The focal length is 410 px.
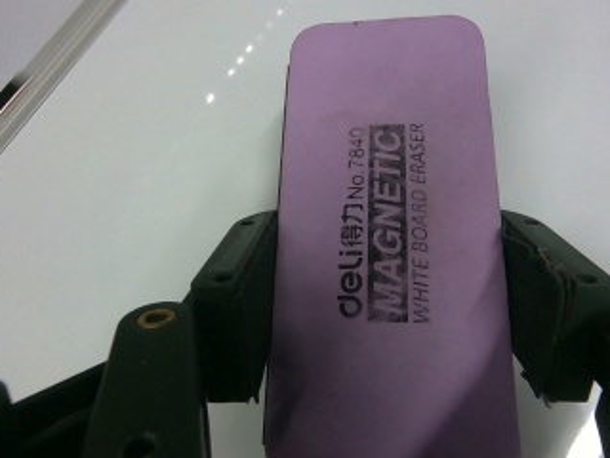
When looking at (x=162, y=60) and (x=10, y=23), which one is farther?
(x=10, y=23)

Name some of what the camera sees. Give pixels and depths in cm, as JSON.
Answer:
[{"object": "purple whiteboard eraser", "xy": [389, 237], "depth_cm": 8.2}]

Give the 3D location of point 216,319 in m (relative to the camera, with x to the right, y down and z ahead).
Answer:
(-0.015, 0.015, 0.070)

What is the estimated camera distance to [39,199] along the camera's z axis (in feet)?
0.52

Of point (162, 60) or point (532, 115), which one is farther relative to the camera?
point (162, 60)

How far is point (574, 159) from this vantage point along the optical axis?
0.11 m

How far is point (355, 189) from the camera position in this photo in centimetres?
8.6

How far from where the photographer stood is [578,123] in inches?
4.56

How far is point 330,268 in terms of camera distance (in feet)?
0.27

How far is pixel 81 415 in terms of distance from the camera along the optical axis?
6.4cm

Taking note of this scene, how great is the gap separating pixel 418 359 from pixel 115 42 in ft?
0.56

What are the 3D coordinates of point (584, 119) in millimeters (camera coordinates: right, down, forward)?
(84, -33, 116)

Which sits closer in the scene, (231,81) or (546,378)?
(546,378)

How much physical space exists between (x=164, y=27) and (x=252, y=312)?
141mm

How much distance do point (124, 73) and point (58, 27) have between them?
2.36 inches

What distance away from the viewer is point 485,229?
0.259 ft

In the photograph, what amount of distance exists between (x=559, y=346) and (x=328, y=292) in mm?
41

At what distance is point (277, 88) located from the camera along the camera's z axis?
0.481ft
